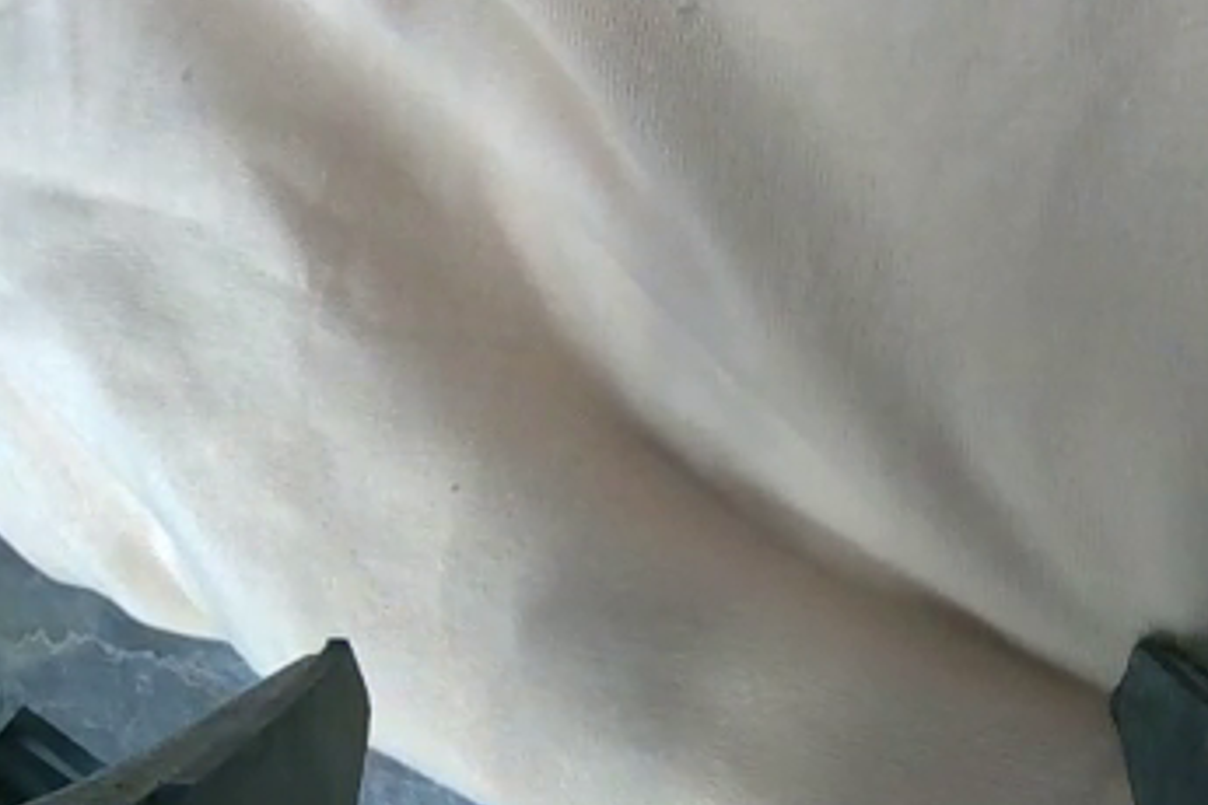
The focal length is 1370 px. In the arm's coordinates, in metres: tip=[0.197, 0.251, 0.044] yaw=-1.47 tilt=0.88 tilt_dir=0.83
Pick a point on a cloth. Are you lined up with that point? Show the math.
Cloth: at (744, 211)
Spot straight below the gripper: (751, 685)
Gap right in the picture ≈ -0.004 m
Gap up in the picture ≈ 0.051 m
Picture right, in the arm's axes = (cos(yaw), sin(yaw)) = (cos(-1.47), sin(-1.47)) = (0.101, -0.995)
Picture up, in the arm's axes = (-sin(yaw), cos(yaw)) = (0.995, 0.101)
Move = gap right * picture right + gap up * picture up = -0.004 * (0.101, -0.995) + 0.051 * (0.995, 0.101) = (0.050, 0.009) m
Goal = tip + move = (0.197, 0.251) + (0.050, 0.009) = (0.247, 0.260) m
Distance to move = sqrt(0.050^2 + 0.009^2) = 0.051 m
Lined up (within 0.02 m)? 0.051 >= 0.02, so no
